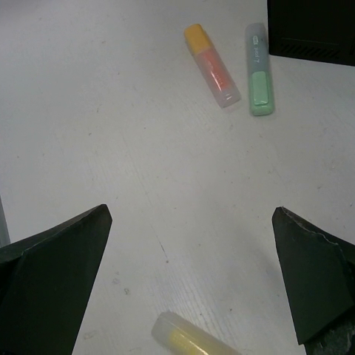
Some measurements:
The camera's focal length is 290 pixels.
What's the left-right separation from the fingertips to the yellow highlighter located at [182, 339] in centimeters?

Left by 1.1 centimetres

